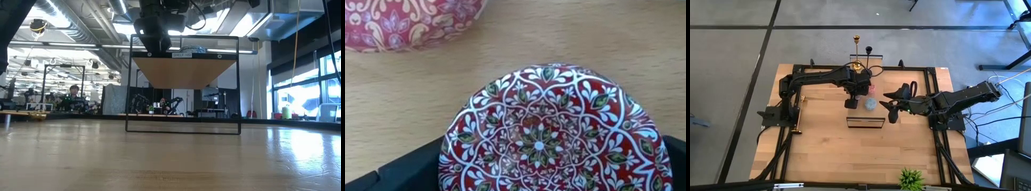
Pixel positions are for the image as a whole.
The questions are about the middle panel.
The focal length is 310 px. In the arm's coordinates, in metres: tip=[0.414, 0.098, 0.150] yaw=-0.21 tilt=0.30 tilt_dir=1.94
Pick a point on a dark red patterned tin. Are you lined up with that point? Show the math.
Dark red patterned tin: at (553, 161)
Going straight down, the gripper lands at: (556, 147)
Gap right in the picture: about 0.001 m
Gap up in the picture: about 0.005 m (as if seen from straight overhead; perspective puts the point's pixel below the landing spot)
Picture right, in the arm's axes = (cos(yaw), sin(yaw)) = (cos(-0.21), sin(-0.21)) = (0.978, -0.208)
Picture up, in the arm's axes = (-sin(yaw), cos(yaw)) = (0.208, 0.978)
Move = gap right * picture right + gap up * picture up = 0.001 * (0.978, -0.208) + 0.005 * (0.208, 0.978) = (0.002, 0.005) m
Target = tip + move = (0.414, 0.098) + (0.002, 0.005) = (0.416, 0.103) m
Length of the move = sqrt(0.002^2 + 0.005^2) = 0.005 m
Lined up (within 0.02 m)? 0.005 < 0.02, so yes
